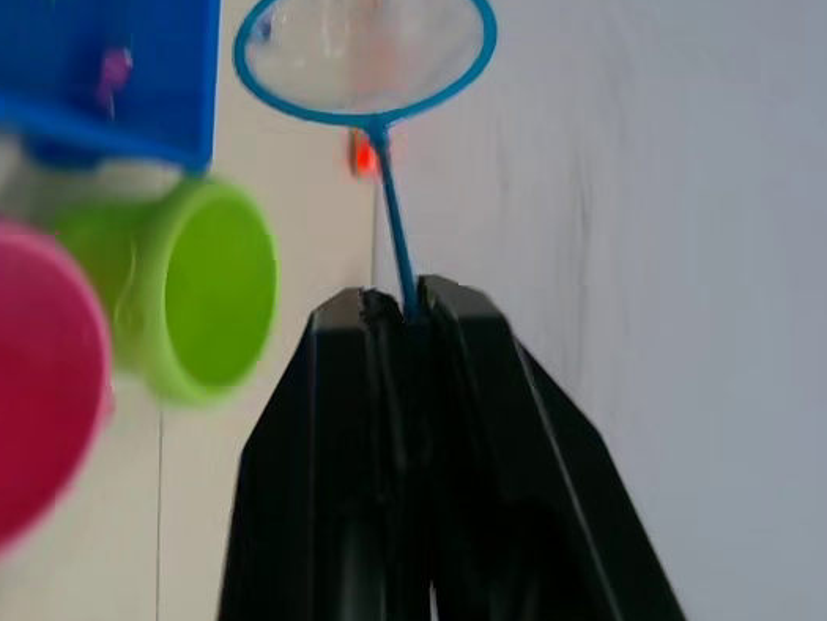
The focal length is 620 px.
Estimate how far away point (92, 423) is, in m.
0.23
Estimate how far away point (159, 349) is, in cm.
26.6
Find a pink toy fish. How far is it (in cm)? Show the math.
Location: (117, 62)
Opposite edges: (107, 113), (120, 48)
Apparent size = √((120 − 107)² + (113 − 48)²) = 66 px
Real size ≈ 3.6 cm
Depth = focal length × real size / apparent size = 620 × 3.6 / 66 = 33.8 cm
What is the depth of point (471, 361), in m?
0.07
